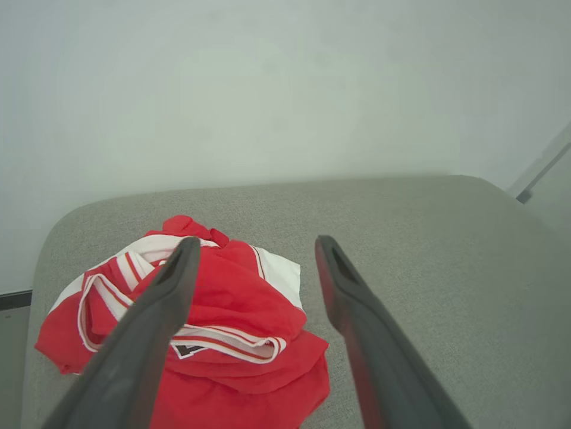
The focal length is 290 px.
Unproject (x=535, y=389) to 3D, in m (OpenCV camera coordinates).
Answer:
(0.274, 0.192, 0.308)

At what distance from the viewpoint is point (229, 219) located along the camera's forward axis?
394 mm

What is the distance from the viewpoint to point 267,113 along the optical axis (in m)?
0.489

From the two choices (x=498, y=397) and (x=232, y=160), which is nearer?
(x=498, y=397)

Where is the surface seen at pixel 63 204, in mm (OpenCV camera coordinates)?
(-375, -18, 471)

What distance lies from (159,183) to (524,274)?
59.7 cm

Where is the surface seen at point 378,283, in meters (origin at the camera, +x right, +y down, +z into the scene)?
(0.115, 0.085, 0.364)

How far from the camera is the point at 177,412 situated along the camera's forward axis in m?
0.197

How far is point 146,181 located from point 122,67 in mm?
182

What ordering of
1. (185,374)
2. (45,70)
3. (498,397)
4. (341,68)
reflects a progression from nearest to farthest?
(185,374)
(498,397)
(45,70)
(341,68)

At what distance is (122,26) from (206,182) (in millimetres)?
256

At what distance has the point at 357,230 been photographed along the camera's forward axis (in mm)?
429

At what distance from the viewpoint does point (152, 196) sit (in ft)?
1.333

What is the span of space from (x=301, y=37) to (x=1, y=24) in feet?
1.166

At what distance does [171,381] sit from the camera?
20.2 centimetres

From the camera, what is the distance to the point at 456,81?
56.0 cm

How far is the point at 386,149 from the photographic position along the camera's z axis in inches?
24.63

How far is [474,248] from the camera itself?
1.528 feet

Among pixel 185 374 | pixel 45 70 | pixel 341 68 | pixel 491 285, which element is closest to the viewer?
pixel 185 374

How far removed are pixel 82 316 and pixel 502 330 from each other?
44.1 centimetres

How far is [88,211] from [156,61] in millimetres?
215

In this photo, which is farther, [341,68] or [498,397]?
[341,68]

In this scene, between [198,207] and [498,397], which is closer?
[498,397]
